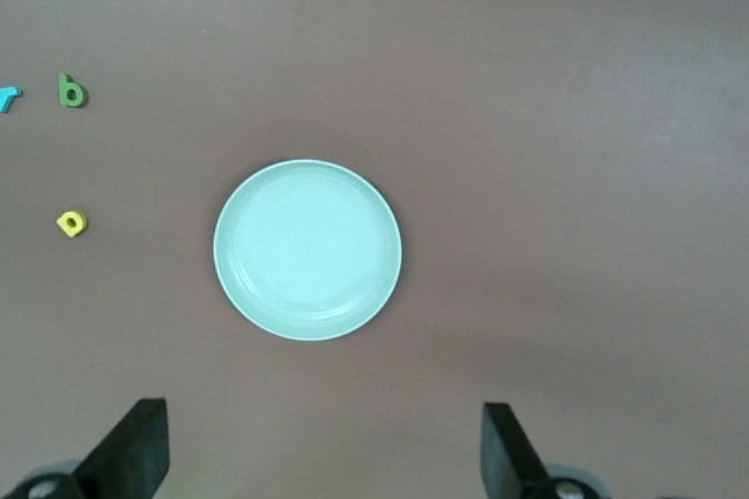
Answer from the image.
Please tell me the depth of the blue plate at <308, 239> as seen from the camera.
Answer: 58.0 cm
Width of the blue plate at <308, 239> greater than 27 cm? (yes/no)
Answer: No
